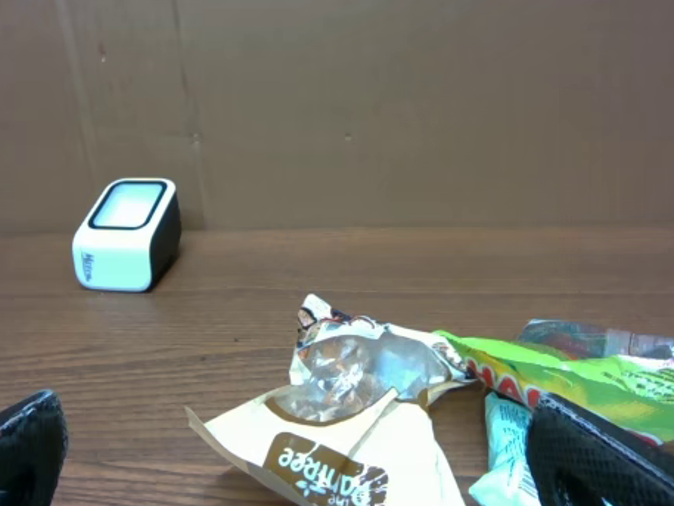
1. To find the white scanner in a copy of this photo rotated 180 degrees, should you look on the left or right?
right
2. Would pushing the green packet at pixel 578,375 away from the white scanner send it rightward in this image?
yes
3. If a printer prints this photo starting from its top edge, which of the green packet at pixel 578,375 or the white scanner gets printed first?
the white scanner
